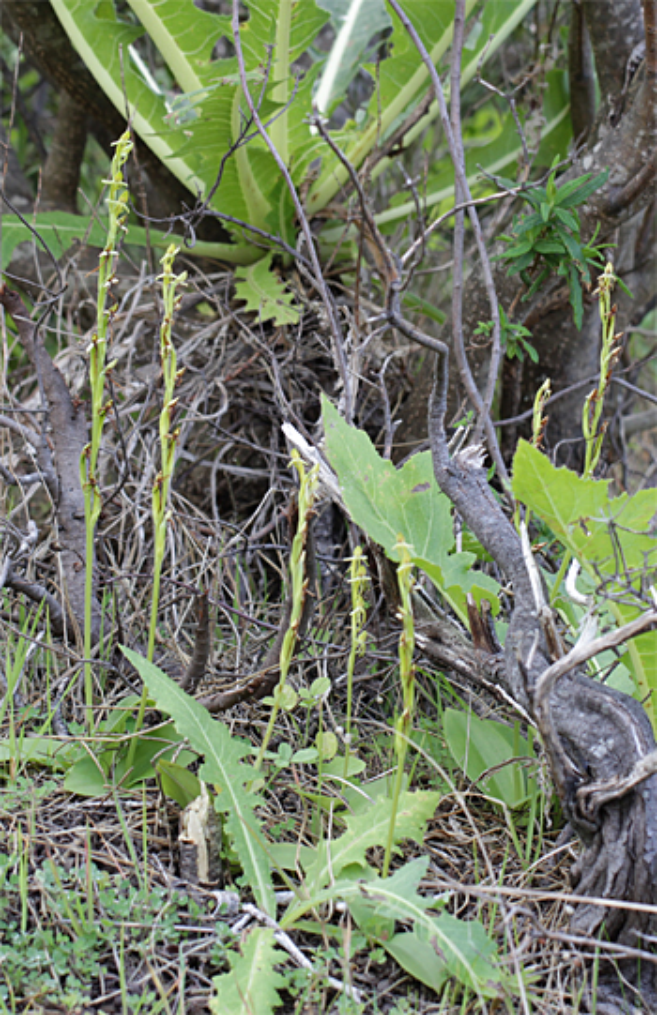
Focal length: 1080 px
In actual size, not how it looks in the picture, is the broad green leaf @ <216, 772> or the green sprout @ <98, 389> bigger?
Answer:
green sprout
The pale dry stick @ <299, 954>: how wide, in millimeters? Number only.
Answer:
6
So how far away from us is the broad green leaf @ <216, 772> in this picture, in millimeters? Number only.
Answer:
668
